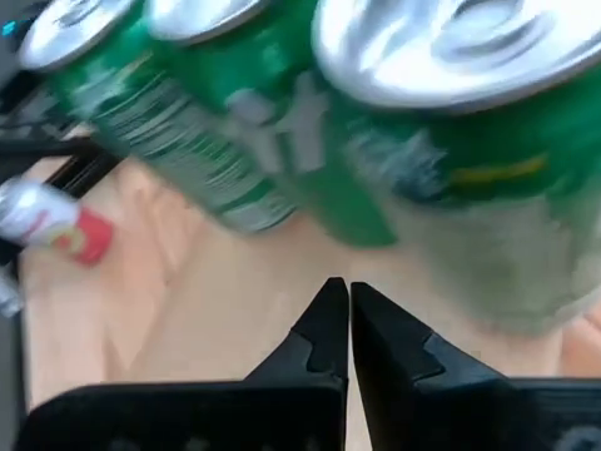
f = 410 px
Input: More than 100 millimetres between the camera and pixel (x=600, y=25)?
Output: No.
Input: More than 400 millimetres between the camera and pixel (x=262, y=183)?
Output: No.
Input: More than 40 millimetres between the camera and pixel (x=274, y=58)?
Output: Yes.
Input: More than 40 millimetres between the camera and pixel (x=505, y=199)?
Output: Yes.
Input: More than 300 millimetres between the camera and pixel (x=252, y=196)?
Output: No.
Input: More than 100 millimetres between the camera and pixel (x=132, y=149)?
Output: Yes.
